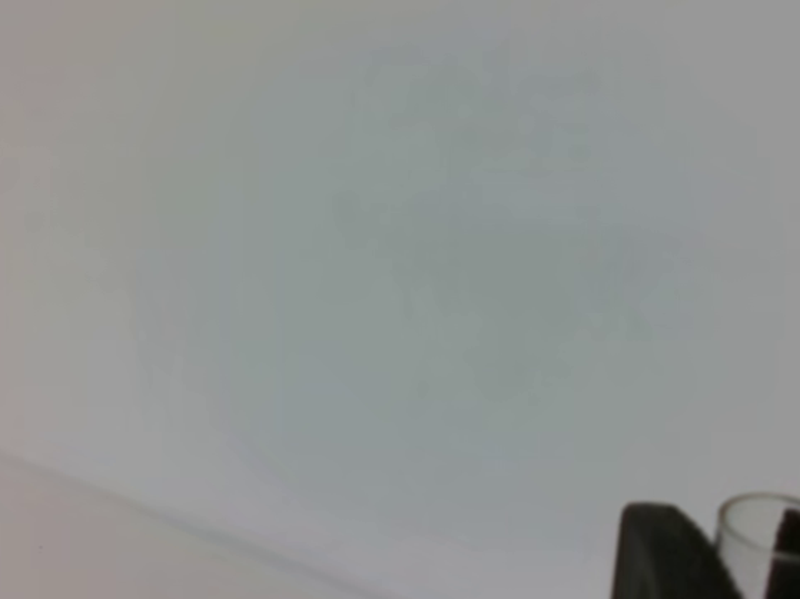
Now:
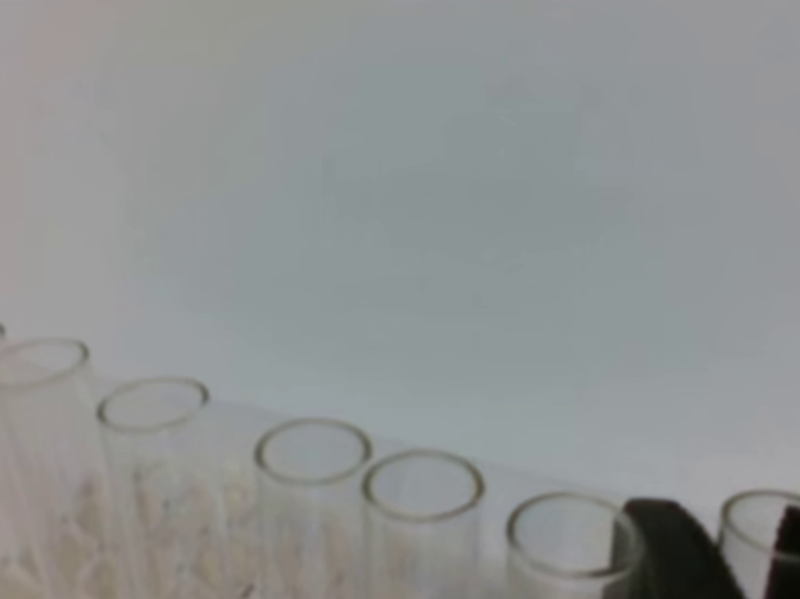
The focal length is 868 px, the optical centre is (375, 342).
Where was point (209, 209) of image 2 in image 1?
[274, 387]
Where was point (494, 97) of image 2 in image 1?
[540, 318]
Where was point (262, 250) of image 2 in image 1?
[320, 429]
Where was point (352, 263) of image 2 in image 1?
[403, 451]
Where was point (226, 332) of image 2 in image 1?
[284, 499]
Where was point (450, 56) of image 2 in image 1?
[499, 278]
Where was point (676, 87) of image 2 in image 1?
[715, 328]
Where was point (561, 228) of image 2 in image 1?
[603, 443]
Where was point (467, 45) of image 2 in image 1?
[515, 270]
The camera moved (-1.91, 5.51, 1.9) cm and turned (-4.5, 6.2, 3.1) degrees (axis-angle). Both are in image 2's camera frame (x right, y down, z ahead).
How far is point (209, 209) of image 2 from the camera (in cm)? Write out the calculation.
Match in image 1: (274, 387)
Lens distortion: small
With the camera's turn undone = (274, 387) rotated by (4.5, -6.2, -3.1) degrees = (178, 327)
Disparity in y = 327 - 209 = 118 px
Pixels from centre = 327 - 342 = -15 px
Depth = (focal length × move down - pixels from centre × move ahead) / disparity = (868 × 5.51 - (-15) × 1.9) / 118 = (4782.68 - (-28.5)) / 118 = 4811.18 / 118 = 40.8 cm
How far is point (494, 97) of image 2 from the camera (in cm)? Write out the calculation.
Match in image 1: (540, 318)
Lens distortion: small
With the camera's turn undone = (540, 318) rotated by (4.5, -6.2, -3.1) degrees = (442, 244)
Disparity in y = 244 - 97 = 147 px
Pixels from centre = 244 - 342 = -98 px
Depth = (focal length × move down - pixels from centre × move ahead) / disparity = (868 × 5.51 - (-98) × 1.9) / 147 = (4782.68 - (-186.2)) / 147 = 4968.88 / 147 = 33.8 cm
